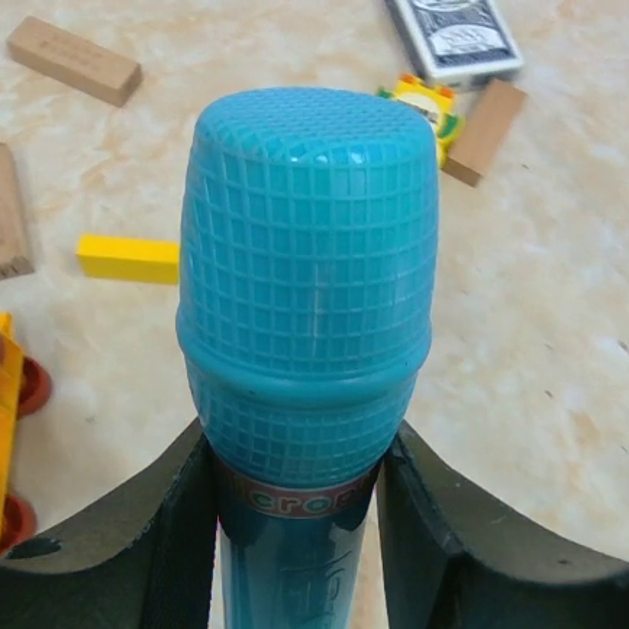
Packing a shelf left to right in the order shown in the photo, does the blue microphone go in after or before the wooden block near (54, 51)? after
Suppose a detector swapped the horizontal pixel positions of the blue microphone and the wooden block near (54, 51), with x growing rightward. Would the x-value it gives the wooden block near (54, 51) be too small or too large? too large
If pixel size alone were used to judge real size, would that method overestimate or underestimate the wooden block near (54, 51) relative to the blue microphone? underestimate
